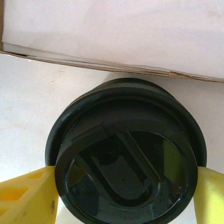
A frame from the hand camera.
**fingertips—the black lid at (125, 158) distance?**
1.1 cm

